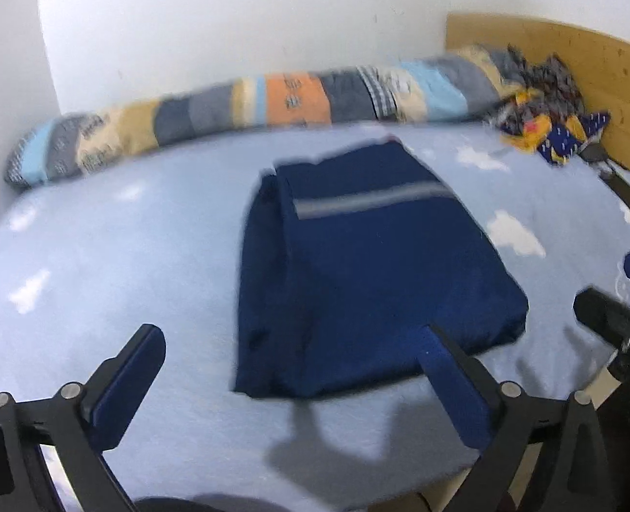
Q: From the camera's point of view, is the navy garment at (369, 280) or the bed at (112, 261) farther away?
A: bed
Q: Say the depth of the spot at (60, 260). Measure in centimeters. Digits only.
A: 33.8
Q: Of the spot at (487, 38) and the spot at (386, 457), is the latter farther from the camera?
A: No
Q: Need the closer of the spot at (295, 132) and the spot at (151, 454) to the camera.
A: spot at (151, 454)
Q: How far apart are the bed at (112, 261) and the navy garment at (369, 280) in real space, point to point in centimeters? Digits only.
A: 33.4
